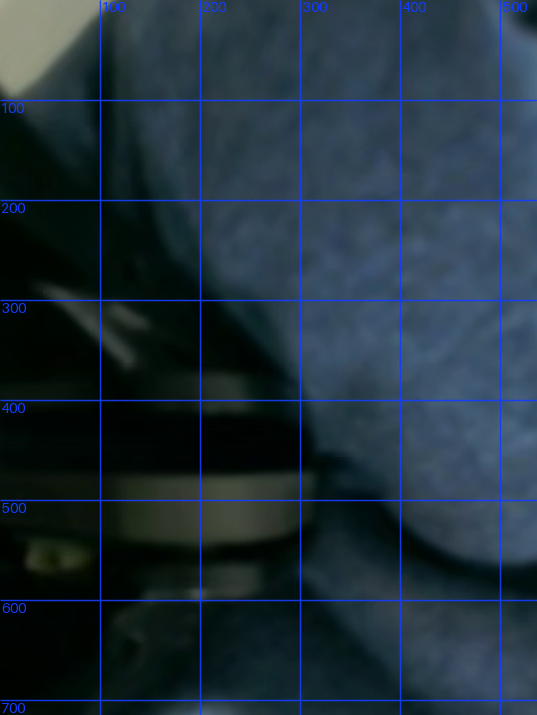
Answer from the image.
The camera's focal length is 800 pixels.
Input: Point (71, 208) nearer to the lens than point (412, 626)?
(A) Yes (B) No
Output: A
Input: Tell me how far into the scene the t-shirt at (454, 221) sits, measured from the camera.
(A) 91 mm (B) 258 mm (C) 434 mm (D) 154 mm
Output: A
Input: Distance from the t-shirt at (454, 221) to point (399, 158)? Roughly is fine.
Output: 9 mm.
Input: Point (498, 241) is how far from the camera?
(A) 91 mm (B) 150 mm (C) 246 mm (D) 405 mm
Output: A
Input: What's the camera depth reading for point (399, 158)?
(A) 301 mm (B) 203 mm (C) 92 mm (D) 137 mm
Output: C
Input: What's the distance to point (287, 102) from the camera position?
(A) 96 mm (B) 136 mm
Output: A
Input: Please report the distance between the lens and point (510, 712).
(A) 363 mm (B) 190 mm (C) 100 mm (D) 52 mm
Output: C
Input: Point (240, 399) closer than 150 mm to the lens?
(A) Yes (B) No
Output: A
